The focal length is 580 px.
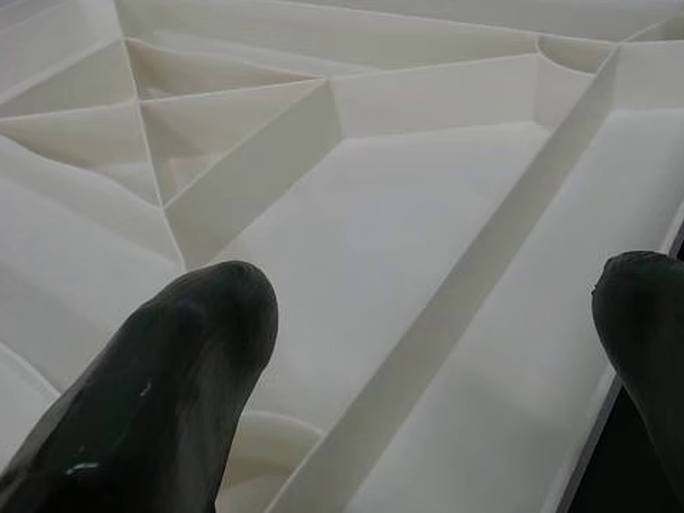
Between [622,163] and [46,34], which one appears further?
[46,34]

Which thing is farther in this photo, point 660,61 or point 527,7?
point 527,7

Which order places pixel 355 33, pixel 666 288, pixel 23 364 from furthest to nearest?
pixel 355 33, pixel 23 364, pixel 666 288

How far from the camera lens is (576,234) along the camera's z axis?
0.192m

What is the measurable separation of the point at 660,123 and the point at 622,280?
0.559 ft

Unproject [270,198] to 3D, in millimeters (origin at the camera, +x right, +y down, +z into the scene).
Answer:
(-30, -24, 246)

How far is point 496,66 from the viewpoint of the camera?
9.56 inches

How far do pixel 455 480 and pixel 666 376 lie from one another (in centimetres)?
7.3

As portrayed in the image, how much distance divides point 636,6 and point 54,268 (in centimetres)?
27.8

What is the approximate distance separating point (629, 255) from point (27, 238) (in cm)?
23.7

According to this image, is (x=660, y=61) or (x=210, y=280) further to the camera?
(x=660, y=61)

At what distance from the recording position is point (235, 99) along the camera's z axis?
0.269m

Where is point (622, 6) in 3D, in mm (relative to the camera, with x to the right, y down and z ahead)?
(133, -119, 259)

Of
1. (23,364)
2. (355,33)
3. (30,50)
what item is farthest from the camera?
(30,50)

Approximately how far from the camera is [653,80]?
9.05 inches

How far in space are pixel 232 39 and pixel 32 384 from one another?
26.5cm

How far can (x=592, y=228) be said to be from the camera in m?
0.193

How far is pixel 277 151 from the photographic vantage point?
0.800ft

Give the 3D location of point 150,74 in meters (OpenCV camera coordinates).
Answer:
(-0.109, -0.104, 0.334)

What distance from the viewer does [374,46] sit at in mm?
311

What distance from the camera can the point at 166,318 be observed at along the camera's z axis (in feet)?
0.245

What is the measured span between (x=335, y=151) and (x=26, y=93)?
168mm

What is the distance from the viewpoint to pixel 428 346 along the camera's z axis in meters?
0.156
